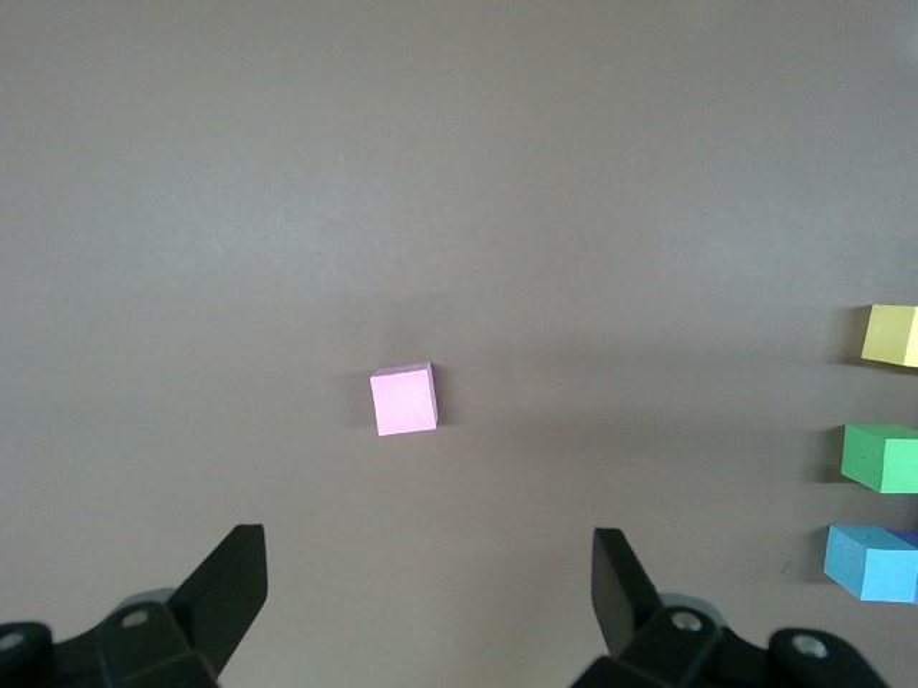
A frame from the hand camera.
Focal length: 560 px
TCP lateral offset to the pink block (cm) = left by 5.1
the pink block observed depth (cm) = 56.7
